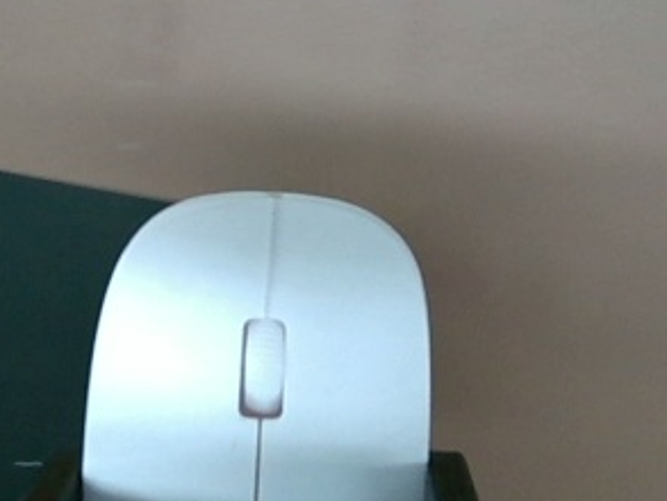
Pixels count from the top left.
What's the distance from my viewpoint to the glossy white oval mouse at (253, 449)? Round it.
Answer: approximately 15 cm
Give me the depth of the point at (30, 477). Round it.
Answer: approximately 35 cm
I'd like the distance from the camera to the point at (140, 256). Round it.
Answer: approximately 15 cm
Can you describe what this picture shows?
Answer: A pale computer mouse with a scroll wheel is seen close up over a brownish surface, with a dark flat item to its left.
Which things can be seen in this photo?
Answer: A computer mouse, a dark flat item and a brownish surface are in view, with dark gripper tips at the bottom edge.
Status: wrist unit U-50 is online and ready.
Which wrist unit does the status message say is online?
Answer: The status message says wrist unit U-50 is online.
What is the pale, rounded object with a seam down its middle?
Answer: It is a computer mouse.
